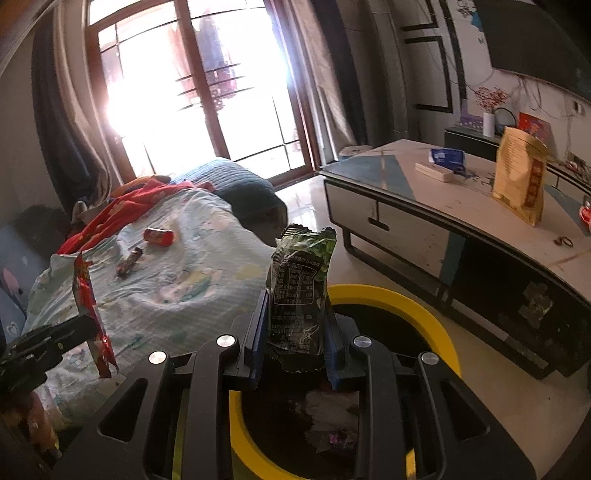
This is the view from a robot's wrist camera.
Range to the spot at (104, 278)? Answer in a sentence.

Its depth is about 36.5 centimetres.

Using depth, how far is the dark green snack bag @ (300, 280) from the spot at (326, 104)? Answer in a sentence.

My estimate is 199.8 centimetres.

